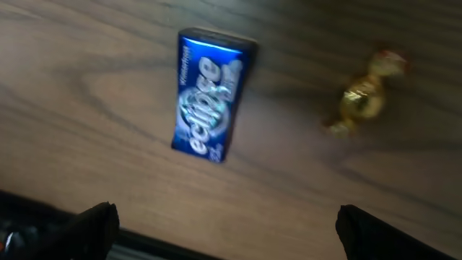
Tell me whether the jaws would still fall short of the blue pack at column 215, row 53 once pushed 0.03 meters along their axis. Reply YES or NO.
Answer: YES
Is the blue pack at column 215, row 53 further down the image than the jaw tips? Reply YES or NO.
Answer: NO
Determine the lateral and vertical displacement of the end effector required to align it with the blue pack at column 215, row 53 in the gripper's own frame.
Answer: left: 0.008 meters and up: 0.052 meters
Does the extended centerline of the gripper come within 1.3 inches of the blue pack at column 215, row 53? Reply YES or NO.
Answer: NO
